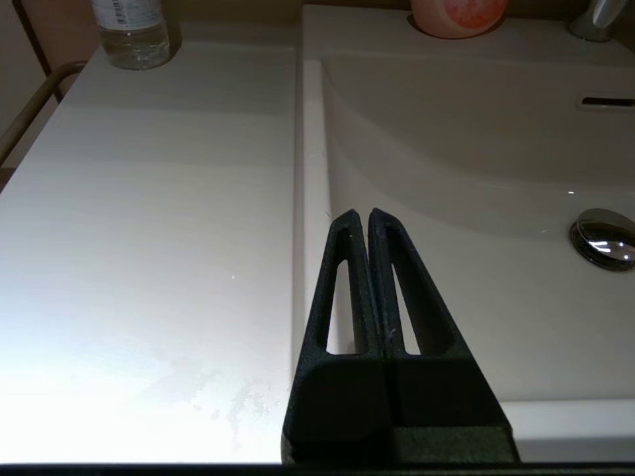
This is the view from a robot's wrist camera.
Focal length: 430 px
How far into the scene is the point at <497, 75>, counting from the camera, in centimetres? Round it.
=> 40 centimetres
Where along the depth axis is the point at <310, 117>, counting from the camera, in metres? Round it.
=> 0.31 metres
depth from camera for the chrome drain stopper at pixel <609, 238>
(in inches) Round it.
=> 16 inches
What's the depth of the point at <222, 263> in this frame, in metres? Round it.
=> 0.30 metres
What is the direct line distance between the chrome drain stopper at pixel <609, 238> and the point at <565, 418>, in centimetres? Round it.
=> 29 centimetres
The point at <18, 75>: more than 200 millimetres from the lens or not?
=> yep
